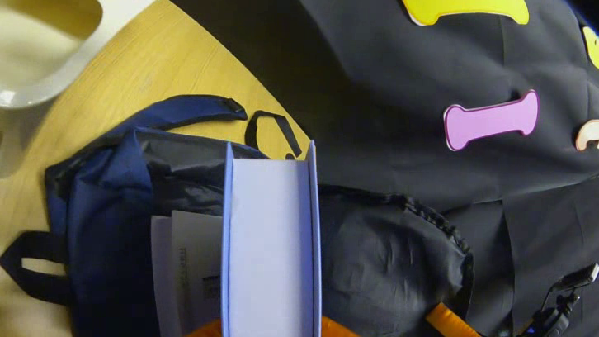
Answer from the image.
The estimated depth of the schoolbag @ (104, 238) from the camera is 6.5 in.
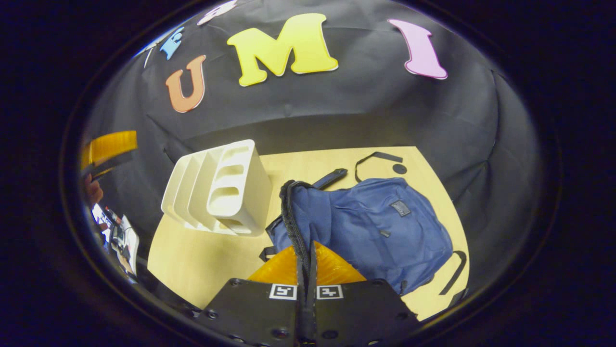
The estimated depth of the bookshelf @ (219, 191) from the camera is 14.8 in.
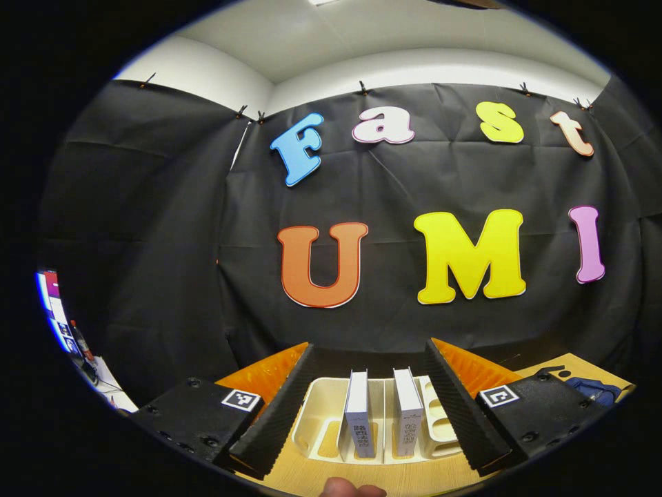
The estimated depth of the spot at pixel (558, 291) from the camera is 14.3 in.
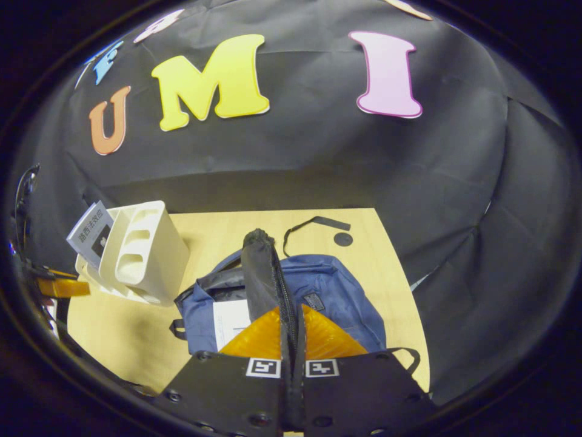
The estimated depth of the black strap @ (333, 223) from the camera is 24.2 in.
